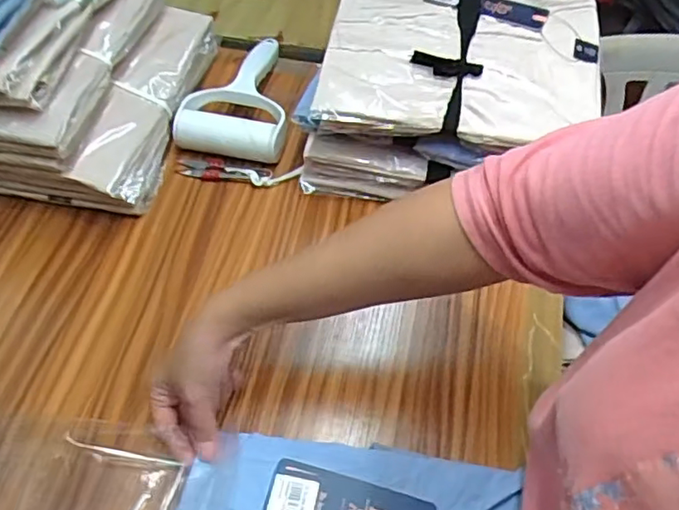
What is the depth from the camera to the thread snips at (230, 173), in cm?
62.8
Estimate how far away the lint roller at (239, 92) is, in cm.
67.4
